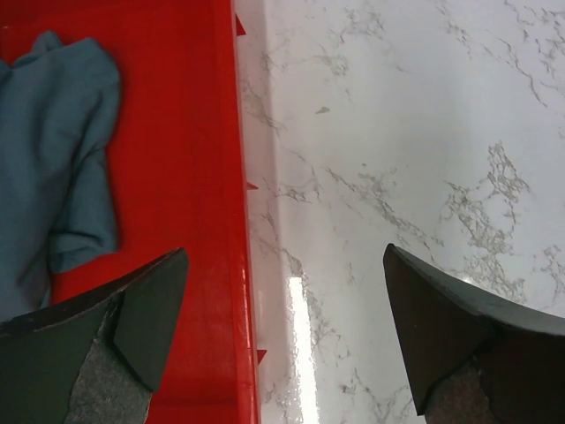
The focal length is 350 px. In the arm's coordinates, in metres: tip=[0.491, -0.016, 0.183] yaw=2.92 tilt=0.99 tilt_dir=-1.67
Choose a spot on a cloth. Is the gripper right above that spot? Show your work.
Cloth: at (59, 90)
Spot straight below the gripper: (319, 251)
Offset right in the image ~ -0.233 m
Offset up in the image ~ 0.150 m
Image right, in the arm's axes = (cos(yaw), sin(yaw)) = (cos(2.92), sin(2.92)) = (-0.976, 0.220)
Image up, in the arm's axes = (-sin(yaw), cos(yaw)) = (-0.220, -0.976)
Move = offset right * image right + offset up * image up = -0.233 * (-0.976, 0.220) + 0.150 * (-0.220, -0.976) = (0.194, -0.198) m
Goal = tip + move = (0.491, -0.016) + (0.194, -0.198) = (0.685, -0.214) m
Distance to move = sqrt(0.194**2 + (-0.198)**2) = 0.277 m
Lined up (within 0.02 m)? 0.277 >= 0.02, so no
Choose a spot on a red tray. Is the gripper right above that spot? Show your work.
Red tray: at (177, 177)
Spot straight below the gripper: (319, 251)
Offset right in the image ~ -0.133 m
Offset up in the image ~ 0.072 m
Image right, in the arm's axes = (cos(yaw), sin(yaw)) = (cos(2.92), sin(2.92)) = (-0.976, 0.220)
Image up, in the arm's axes = (-sin(yaw), cos(yaw)) = (-0.220, -0.976)
Move = offset right * image right + offset up * image up = -0.133 * (-0.976, 0.220) + 0.072 * (-0.220, -0.976) = (0.114, -0.100) m
Goal = tip + move = (0.491, -0.016) + (0.114, -0.100) = (0.605, -0.116) m
Distance to move = sqrt(0.114**2 + (-0.100)**2) = 0.152 m
Lined up (within 0.02 m)? 0.152 >= 0.02, so no
